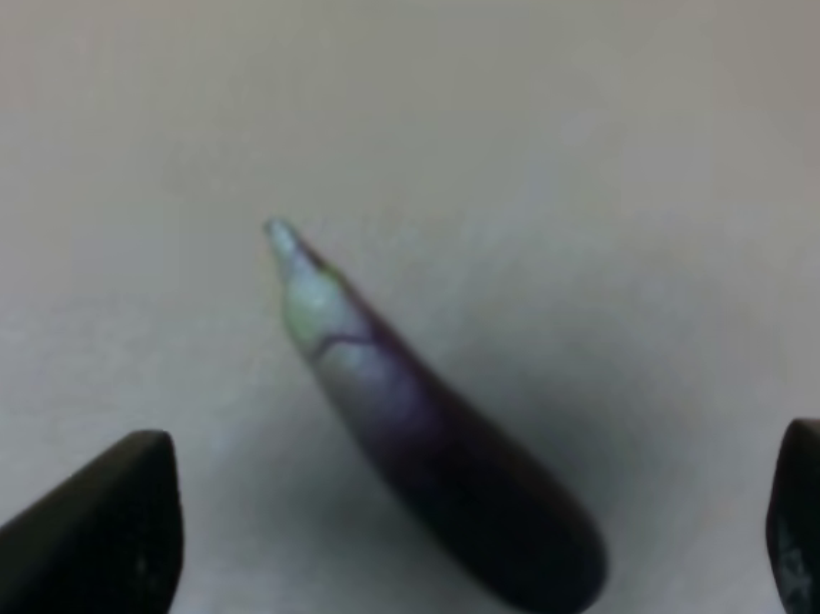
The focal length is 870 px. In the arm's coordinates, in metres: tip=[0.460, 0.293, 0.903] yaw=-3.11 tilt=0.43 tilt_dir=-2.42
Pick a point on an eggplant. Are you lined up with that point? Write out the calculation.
Eggplant: pixel (425, 444)
Spot straight below the gripper: (311, 330)
Error right in the image ≈ 0.032 m
Error up in the image ≈ -0.036 m
Image right, in the arm's axes = (cos(yaw), sin(yaw)) = (cos(-3.11), sin(-3.11)) = (-1.000, -0.032)
Image up, in the arm's axes = (-sin(yaw), cos(yaw)) = (0.032, -1.000)
Move = error right * image right + error up * image up = 0.032 * (-1.000, -0.032) + (-0.036) * (0.032, -1.000) = (-0.033, 0.035) m
Goal = tip + move = (0.460, 0.293) + (-0.033, 0.035) = (0.427, 0.328) m
Length of the move = sqrt((-0.033)^2 + 0.035^2) = 0.048 m
Lined up (within 0.02 m)? 0.048 >= 0.02, so no
